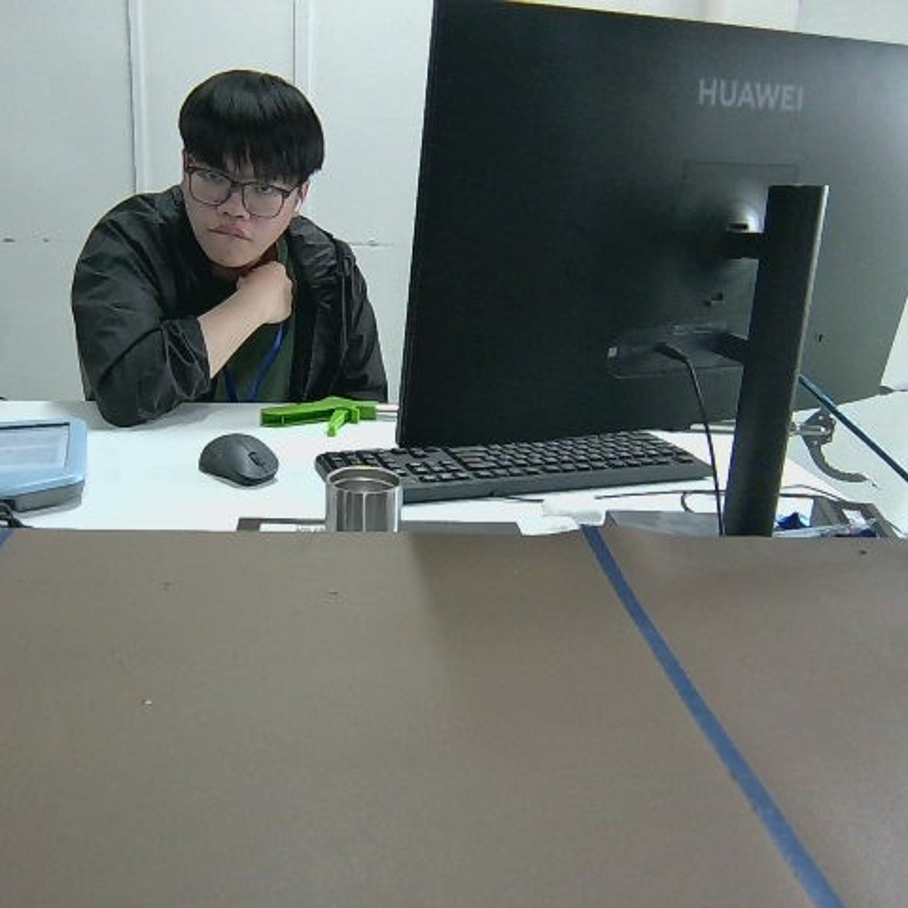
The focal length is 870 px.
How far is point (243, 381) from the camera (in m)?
1.341
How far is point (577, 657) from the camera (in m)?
0.461
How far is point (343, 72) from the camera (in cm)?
229.1
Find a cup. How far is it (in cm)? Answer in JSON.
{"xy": [360, 492], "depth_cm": 63.1}
